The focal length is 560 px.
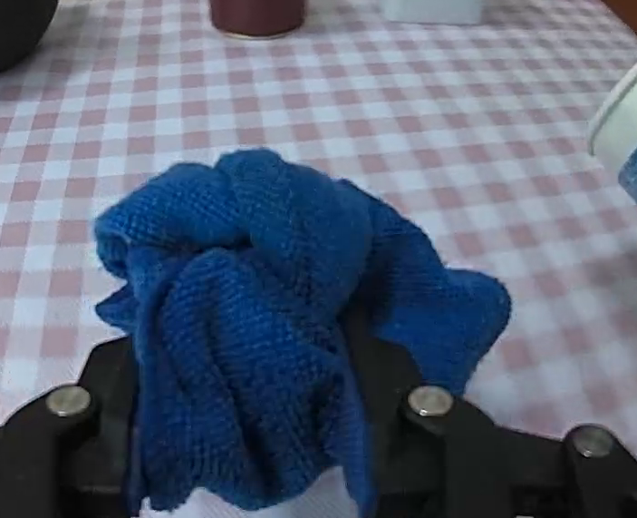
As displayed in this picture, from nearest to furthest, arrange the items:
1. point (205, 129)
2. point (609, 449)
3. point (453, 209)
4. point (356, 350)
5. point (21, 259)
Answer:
point (609, 449) < point (356, 350) < point (21, 259) < point (453, 209) < point (205, 129)

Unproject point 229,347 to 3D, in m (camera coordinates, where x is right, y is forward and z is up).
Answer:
(-0.015, 0.096, -0.016)

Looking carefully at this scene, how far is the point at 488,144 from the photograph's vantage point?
0.954 ft

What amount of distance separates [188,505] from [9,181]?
0.183m

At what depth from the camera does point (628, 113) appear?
149mm

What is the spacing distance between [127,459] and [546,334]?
0.186 m

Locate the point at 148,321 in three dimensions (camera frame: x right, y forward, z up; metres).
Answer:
(-0.029, 0.093, -0.011)

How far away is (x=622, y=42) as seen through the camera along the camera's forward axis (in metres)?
0.397

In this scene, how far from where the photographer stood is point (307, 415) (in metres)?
0.097

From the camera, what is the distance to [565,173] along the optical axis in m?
0.279

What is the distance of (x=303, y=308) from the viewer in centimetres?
10.1

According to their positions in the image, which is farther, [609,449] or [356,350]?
[356,350]

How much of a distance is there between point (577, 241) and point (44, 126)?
0.942 ft

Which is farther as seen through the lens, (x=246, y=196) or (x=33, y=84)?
(x=33, y=84)

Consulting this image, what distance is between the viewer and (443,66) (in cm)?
34.0

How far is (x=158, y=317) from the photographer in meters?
0.094

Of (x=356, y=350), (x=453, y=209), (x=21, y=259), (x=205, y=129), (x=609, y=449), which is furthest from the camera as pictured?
(x=205, y=129)

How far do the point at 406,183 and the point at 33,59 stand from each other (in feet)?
0.838

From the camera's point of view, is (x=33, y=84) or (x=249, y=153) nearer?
(x=249, y=153)

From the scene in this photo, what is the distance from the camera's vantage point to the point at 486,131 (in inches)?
11.74

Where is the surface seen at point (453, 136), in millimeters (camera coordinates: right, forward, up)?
(75, 292, 64)

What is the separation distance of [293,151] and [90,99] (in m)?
0.127

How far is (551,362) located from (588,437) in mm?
140
